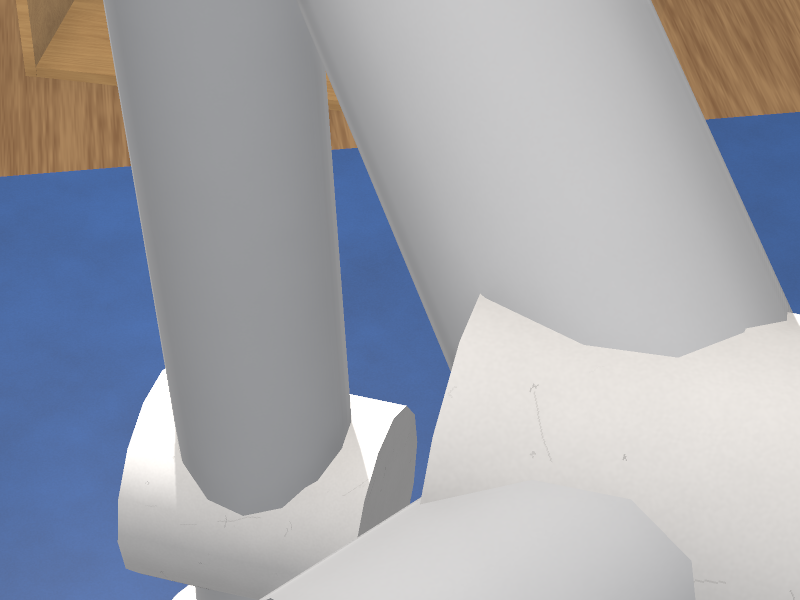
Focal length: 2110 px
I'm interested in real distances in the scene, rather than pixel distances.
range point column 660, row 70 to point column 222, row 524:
0.334 m
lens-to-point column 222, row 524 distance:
0.632 m
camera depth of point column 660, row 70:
0.329 m
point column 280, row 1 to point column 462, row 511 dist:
0.226 m
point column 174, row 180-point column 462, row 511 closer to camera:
point column 462, row 511
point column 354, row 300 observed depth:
0.904 m
